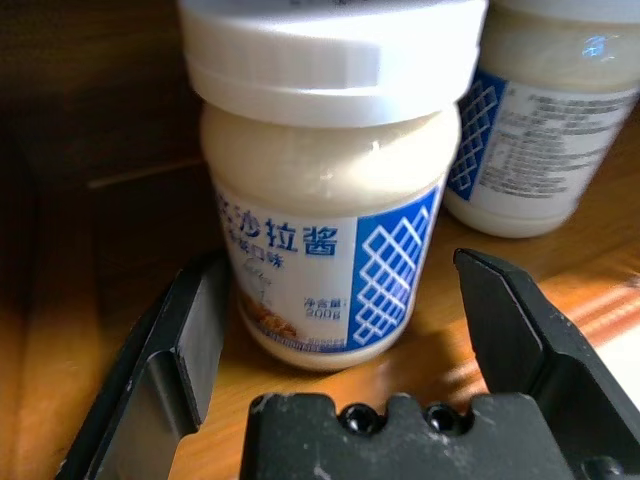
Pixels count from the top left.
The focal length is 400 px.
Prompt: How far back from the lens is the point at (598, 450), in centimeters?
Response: 6.5 centimeters

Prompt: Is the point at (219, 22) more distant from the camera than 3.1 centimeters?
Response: yes

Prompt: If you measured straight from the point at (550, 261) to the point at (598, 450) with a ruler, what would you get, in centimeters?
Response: 9.6 centimeters

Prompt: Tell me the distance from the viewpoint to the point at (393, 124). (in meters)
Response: 0.070 meters

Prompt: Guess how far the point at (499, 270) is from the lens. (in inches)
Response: 3.5 inches

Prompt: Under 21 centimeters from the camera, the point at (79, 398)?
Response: yes

